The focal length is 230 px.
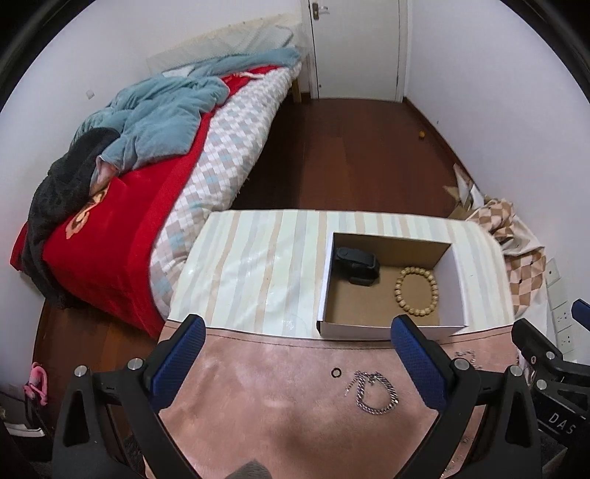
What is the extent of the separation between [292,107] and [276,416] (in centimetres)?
215.9

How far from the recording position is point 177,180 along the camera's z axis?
44.2 centimetres

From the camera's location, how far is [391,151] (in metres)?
1.248

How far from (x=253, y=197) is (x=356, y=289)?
89.7cm

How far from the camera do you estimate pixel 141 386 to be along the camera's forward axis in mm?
51

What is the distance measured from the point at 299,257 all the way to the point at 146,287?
277 millimetres

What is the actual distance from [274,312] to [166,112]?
2.192 ft

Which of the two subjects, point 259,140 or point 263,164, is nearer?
point 259,140

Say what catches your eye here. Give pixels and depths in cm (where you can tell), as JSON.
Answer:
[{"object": "open cardboard box", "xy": [455, 280], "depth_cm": 24.1}, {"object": "black wristband", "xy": [358, 262], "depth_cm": 28.4}, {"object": "small dark ring", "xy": [336, 371]}, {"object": "thick silver chain", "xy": [375, 392]}, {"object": "wooden bead bracelet", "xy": [416, 292]}, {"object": "pink mat", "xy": [264, 406], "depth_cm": 23.6}]

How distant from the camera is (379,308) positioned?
0.964 feet

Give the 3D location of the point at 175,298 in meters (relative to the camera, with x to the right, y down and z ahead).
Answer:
(-0.202, 0.080, 0.332)

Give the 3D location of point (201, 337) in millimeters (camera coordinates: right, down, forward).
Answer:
(-47, 43, 98)

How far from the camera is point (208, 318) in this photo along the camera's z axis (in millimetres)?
309

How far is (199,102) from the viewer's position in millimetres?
578

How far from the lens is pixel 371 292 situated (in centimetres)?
30.9

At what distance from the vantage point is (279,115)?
1659mm

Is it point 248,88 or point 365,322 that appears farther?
point 248,88

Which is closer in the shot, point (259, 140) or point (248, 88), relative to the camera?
point (259, 140)
